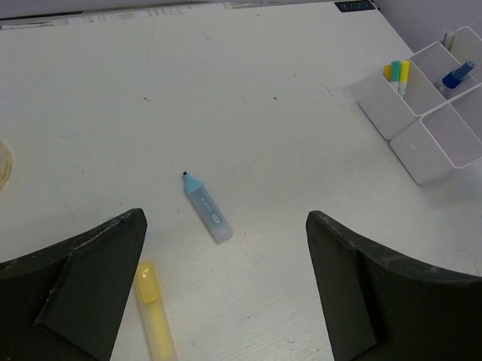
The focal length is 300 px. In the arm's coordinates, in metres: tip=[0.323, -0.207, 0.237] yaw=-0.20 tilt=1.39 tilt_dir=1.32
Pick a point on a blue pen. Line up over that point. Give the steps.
Blue pen: at (203, 203)
Spot straight below the gripper: (183, 285)
Offset right in the picture ≈ 0.015 m
Offset up in the picture ≈ 0.098 m
Picture right, in the arm's axes = (cos(yaw), sin(yaw)) = (cos(-0.20), sin(-0.20)) = (0.980, -0.199)
Picture up, in the arm's axes = (-sin(yaw), cos(yaw)) = (0.199, 0.980)
Move = offset right · picture right + offset up · picture up = 0.015 · (0.980, -0.199) + 0.098 · (0.199, 0.980) = (0.034, 0.093) m
Goal = tip + move = (0.323, -0.207) + (0.034, 0.093) = (0.357, -0.114) m
Length of the move = √(0.034² + 0.093²) = 0.099 m
Lined up to begin with (within 0.02 m)? 0.099 ≥ 0.02, so no
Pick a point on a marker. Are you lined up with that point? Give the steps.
Marker: at (405, 64)
Spot straight below the gripper: (183, 285)
Offset right in the picture ≈ 0.295 m
Offset up in the picture ≈ 0.316 m
Picture right, in the arm's axes = (cos(yaw), sin(yaw)) = (cos(-0.20), sin(-0.20)) = (0.980, -0.199)
Picture up, in the arm's axes = (-sin(yaw), cos(yaw)) = (0.199, 0.980)
Move = offset right · picture right + offset up · picture up = 0.295 · (0.980, -0.199) + 0.316 · (0.199, 0.980) = (0.352, 0.251) m
Goal = tip + move = (0.323, -0.207) + (0.352, 0.251) = (0.675, 0.044) m
Length of the move = √(0.352² + 0.251²) = 0.432 m
Lined up (within 0.02 m)? 0.432 ≥ 0.02, so no
